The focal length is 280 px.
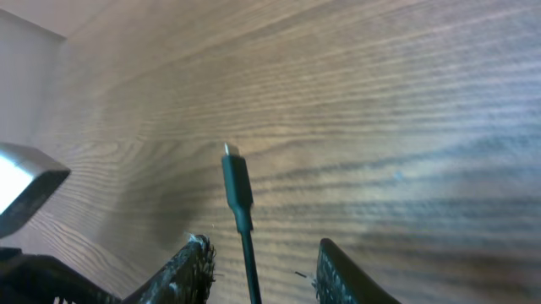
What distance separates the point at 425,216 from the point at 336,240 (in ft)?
0.148

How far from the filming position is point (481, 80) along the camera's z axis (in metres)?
0.118

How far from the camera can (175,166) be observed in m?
0.250

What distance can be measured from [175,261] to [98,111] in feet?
1.362

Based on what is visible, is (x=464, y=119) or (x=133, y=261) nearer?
(x=464, y=119)

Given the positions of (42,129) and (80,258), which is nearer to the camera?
(80,258)

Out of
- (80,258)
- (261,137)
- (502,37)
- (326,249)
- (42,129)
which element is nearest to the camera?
(326,249)

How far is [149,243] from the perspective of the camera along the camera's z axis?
25.3 centimetres

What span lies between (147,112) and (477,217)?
30.3 cm

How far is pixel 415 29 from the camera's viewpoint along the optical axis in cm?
13.9

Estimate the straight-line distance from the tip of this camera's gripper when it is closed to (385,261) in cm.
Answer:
6.6

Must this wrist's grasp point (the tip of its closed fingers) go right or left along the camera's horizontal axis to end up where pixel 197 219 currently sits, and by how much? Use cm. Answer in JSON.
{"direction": "left", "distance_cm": 5.6}

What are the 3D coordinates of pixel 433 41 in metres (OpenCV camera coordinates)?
(0.081, -0.053, 0.133)

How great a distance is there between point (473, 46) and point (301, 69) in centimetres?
9.2

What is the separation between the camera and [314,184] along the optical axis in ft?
0.519

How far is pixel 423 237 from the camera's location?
12.0 cm

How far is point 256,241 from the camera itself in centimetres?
17.6

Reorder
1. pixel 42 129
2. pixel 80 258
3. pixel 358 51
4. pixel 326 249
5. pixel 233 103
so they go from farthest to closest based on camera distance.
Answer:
pixel 42 129 → pixel 80 258 → pixel 233 103 → pixel 358 51 → pixel 326 249

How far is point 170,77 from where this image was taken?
0.289 metres

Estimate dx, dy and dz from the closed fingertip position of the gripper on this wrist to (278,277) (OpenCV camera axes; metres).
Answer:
(0.006, 0.040, 0.066)

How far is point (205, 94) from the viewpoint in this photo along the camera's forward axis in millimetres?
243

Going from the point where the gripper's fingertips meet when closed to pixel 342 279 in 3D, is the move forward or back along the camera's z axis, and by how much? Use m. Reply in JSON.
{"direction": "back", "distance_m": 0.028}

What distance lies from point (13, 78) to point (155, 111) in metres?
0.601

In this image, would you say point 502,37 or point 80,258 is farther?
point 80,258

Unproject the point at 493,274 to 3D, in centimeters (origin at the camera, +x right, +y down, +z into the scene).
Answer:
(8.6, 4.7, 10.3)

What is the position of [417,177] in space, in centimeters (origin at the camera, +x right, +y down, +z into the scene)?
(6.9, 1.2, 12.6)

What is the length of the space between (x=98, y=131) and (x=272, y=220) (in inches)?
13.32
